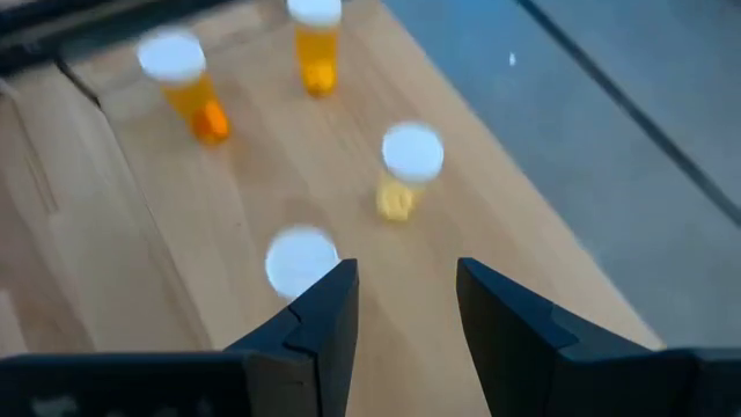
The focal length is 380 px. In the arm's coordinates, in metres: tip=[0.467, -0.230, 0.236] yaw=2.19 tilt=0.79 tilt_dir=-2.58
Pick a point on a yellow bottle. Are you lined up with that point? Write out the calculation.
Yellow bottle: at (412, 152)
Going straight down, the gripper lands at: (387, 317)
Error right in the image: about 0.005 m
Error up in the image: about 0.058 m
Image right, in the arm's axes = (cos(yaw), sin(yaw)) = (cos(2.19), sin(2.19)) = (-0.580, 0.814)
Image up, in the arm's axes = (-sin(yaw), cos(yaw)) = (-0.814, -0.580)
Move = error right * image right + error up * image up = 0.005 * (-0.580, 0.814) + 0.058 * (-0.814, -0.580) = (-0.050, -0.030) m
Goal = tip + move = (0.467, -0.230) + (-0.050, -0.030) = (0.417, -0.260) m
Length of the move = sqrt((-0.050)^2 + (-0.030)^2) = 0.058 m
Lined up (within 0.02 m)? 0.058 >= 0.02, so no
